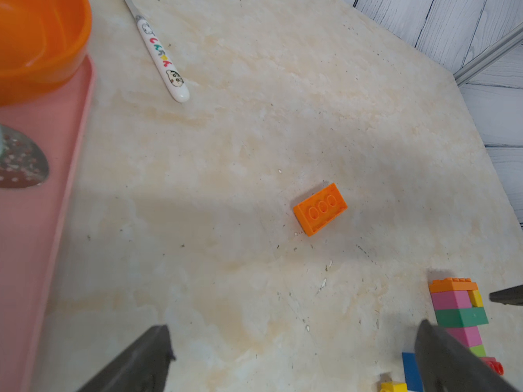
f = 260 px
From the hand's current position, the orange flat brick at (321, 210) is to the right.
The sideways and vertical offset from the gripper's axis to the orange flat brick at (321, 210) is 4 centimetres to the right and 6 centimetres down.
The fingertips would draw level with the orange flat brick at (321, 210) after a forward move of 17 centimetres.
